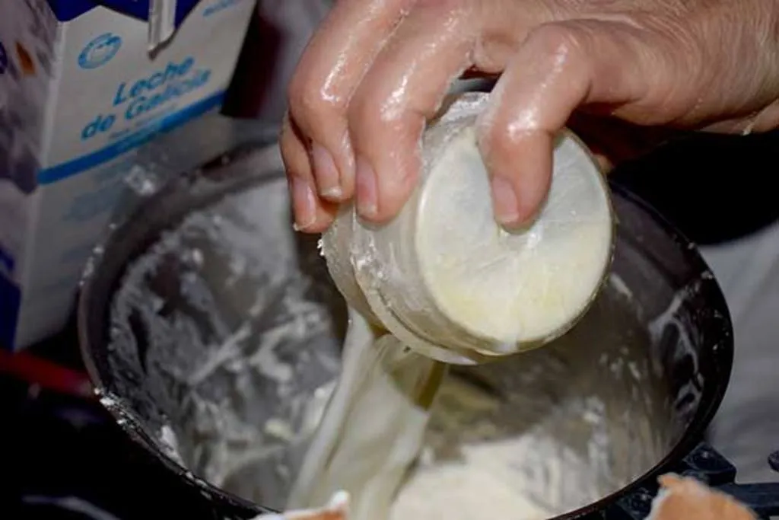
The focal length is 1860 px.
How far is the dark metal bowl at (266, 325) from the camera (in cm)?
72.6
